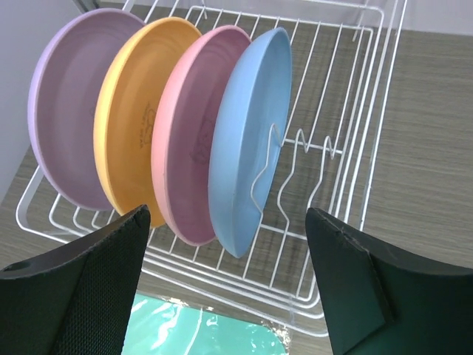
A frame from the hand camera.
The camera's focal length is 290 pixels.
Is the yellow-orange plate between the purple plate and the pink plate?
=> Yes, it is.
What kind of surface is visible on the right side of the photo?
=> It is a grey-brown surface with a wood-grain look.
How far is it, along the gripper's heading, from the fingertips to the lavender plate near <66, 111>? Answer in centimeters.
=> Around 11.3 cm forward.
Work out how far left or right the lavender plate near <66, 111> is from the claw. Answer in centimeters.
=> It's 13.5 cm left.
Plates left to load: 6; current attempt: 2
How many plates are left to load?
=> 6 plates
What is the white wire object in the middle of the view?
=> It is a wire dish rack.
